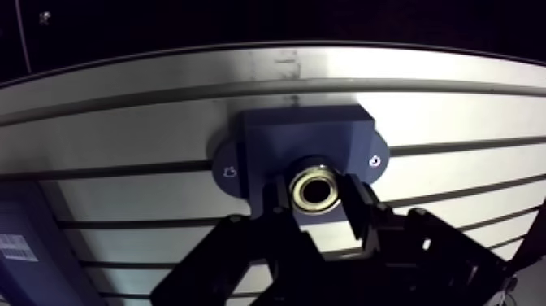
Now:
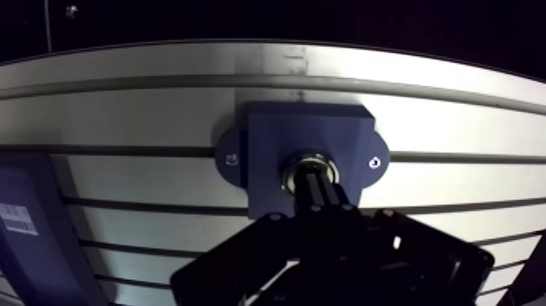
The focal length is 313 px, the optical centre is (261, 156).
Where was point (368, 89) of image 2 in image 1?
[363, 86]
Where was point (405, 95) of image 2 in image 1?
[400, 90]
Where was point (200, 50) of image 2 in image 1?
[186, 61]
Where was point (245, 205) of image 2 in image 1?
[246, 213]
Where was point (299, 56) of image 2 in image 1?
[290, 59]
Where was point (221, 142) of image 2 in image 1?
[217, 154]
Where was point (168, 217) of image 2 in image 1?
[169, 232]
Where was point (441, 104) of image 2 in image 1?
[437, 95]
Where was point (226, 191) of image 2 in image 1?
[226, 203]
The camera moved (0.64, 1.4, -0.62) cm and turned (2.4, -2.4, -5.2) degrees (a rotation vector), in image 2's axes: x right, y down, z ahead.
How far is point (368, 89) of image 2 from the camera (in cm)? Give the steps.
In image 1: (363, 86)
Lens distortion: too large to triangulate
Estimated depth ≈ 19.5 cm
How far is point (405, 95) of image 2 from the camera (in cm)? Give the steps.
In image 1: (400, 90)
Lens distortion: too large to triangulate
Estimated depth ≈ 19.3 cm
